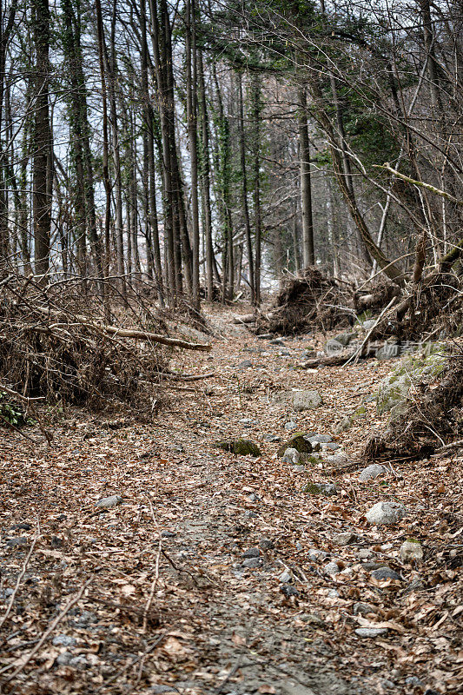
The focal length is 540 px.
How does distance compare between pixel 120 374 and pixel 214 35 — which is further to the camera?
pixel 214 35

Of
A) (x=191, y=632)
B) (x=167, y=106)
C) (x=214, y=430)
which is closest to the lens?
(x=191, y=632)

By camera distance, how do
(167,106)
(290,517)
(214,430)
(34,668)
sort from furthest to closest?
1. (167,106)
2. (214,430)
3. (290,517)
4. (34,668)

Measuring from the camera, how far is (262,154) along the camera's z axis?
66.3 feet

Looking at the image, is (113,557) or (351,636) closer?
(351,636)

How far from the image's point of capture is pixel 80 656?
6.93 ft

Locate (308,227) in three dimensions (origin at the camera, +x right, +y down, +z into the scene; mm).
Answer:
(2125, -3307, 14836)

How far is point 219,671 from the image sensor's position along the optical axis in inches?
85.6

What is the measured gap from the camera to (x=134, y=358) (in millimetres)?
6727

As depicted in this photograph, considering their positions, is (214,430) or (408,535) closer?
(408,535)

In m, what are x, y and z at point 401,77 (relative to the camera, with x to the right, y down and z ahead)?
(3.57, -5.65, 11.31)

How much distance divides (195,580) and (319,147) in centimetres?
1764

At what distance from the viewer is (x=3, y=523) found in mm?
3486

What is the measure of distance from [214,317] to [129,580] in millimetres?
13758

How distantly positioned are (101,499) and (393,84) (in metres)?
9.11

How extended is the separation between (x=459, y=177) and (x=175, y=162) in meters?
9.80

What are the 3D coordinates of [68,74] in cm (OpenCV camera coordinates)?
(-272, -454, 898)

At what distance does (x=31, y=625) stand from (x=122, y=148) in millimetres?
17095

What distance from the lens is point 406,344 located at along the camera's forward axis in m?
8.58

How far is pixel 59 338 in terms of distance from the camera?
605 centimetres

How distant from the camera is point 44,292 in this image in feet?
19.5

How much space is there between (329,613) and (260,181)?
19671 mm

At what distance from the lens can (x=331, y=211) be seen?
2627 centimetres
